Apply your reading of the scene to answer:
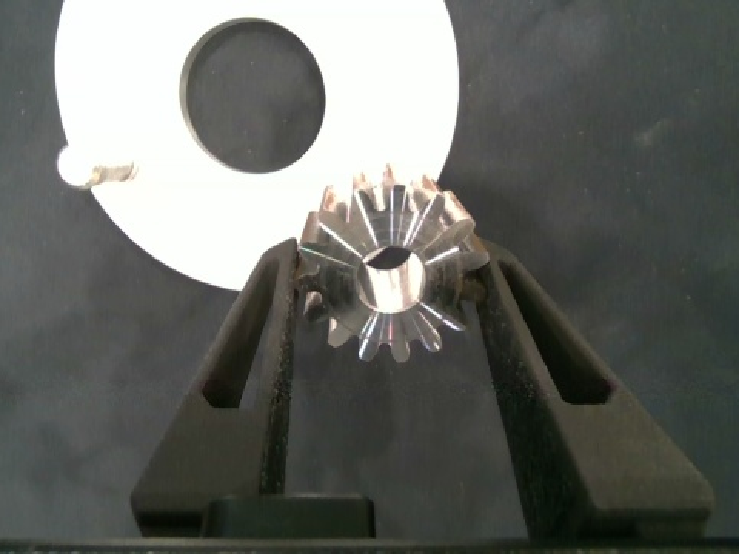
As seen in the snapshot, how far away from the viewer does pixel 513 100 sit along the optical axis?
0.173m

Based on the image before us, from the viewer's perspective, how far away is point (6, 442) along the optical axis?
0.222m

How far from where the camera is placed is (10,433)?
221 mm

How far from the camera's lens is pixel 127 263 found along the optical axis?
0.640ft

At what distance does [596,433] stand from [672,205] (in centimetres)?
14.0

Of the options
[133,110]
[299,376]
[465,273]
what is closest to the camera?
[465,273]

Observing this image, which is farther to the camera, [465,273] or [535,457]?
[465,273]

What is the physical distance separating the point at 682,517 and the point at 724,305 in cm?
15.9

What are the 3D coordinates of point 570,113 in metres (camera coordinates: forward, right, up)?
(0.174, 0.068, 0.056)

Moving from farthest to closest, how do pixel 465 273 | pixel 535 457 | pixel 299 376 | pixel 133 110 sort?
pixel 299 376 > pixel 133 110 > pixel 465 273 > pixel 535 457

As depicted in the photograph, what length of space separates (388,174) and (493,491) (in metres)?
0.167

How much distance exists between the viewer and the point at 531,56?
16.9 cm

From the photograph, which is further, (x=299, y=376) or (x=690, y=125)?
(x=299, y=376)

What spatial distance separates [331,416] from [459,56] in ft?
0.484

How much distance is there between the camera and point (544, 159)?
179mm

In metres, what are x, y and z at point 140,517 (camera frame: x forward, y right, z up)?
(0.063, -0.030, -0.032)

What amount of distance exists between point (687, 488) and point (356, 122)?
0.137 meters

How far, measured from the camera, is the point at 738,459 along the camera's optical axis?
0.697 ft

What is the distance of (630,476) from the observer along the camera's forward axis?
0.068 m

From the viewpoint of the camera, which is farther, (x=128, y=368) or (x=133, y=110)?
(x=128, y=368)

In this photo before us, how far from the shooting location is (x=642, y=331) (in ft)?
0.645

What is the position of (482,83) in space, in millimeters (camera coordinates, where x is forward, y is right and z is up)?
(172, 38, 66)

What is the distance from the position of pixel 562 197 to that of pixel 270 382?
0.141m
